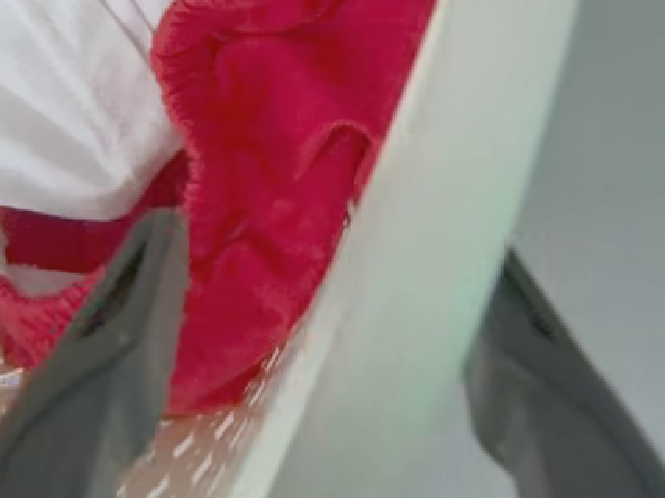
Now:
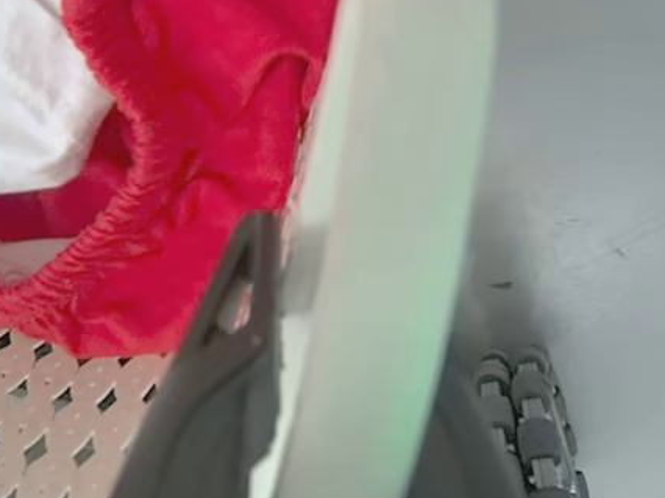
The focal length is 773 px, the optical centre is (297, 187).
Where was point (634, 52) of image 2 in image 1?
out of view
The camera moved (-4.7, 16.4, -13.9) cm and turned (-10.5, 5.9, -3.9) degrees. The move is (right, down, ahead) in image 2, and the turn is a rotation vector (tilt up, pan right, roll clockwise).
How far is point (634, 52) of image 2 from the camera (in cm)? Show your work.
Same point in image 1: out of view, so can't triangulate
Estimated depth ≈ 41.4 cm
